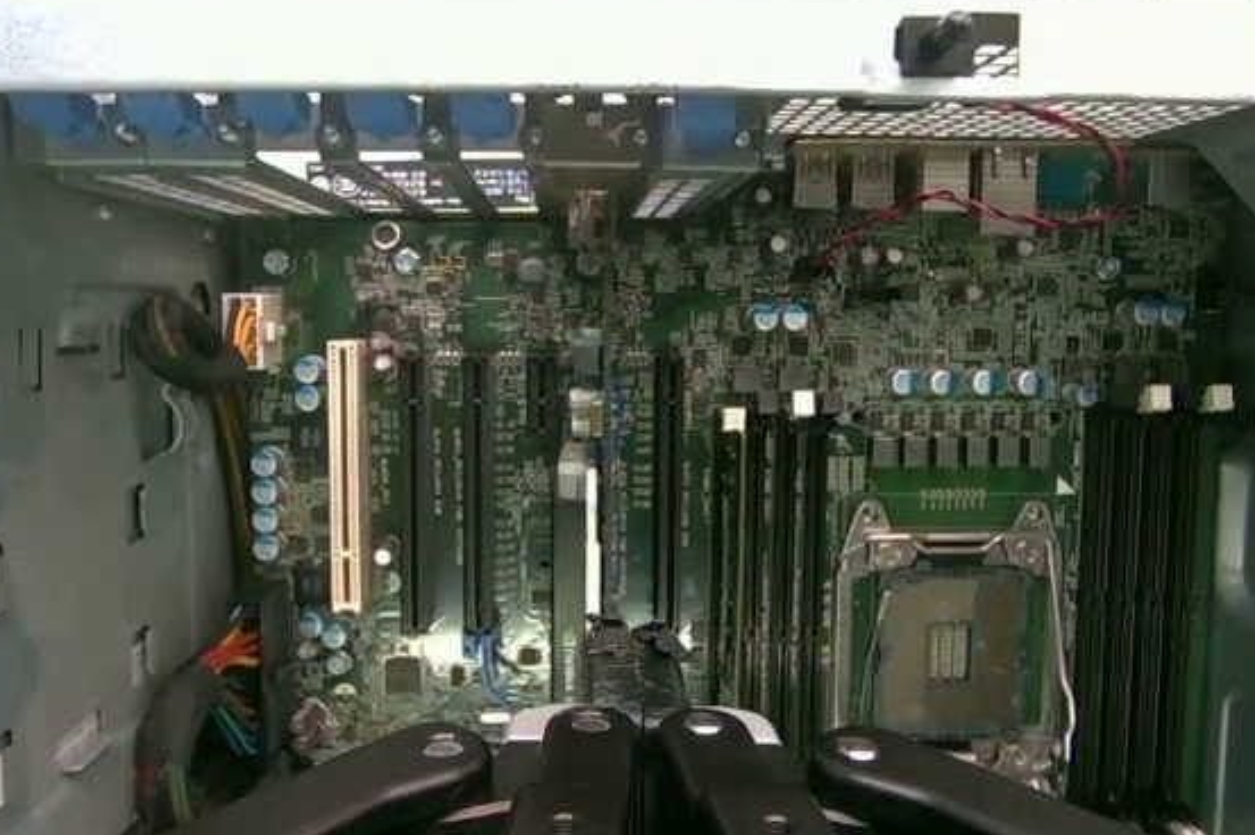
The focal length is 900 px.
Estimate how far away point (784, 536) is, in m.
0.29
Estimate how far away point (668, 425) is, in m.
0.29
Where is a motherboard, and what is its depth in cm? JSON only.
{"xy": [743, 432], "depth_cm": 27.4}
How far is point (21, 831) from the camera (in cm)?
18.2
